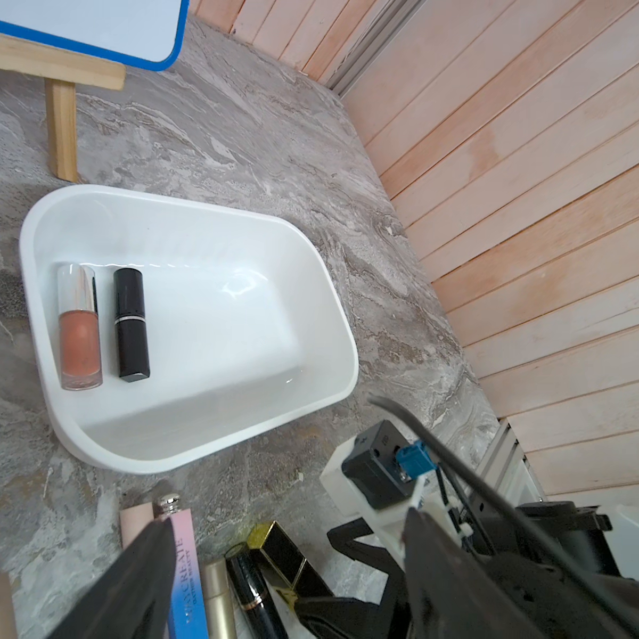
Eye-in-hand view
Verify: TCP axis passes within 4 centimetres of the storage box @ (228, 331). Format: JSON Answer: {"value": false}
Can you tell how far the peach gloss tube is from the camera, in centimeters? Format: JSON Answer: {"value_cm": 21.6}
Where does the black lipstick sit, left or right, with respect to the gripper? Format: JSON Answer: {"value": "left"}
Along the approach axis, how far is the black lipstick ahead of the jaws, in centimeters? Format: JSON Answer: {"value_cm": 15.2}
Teleop check — nudging the hand 11 centimetres forward, would it still be short of the storage box? Format: JSON Answer: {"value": true}
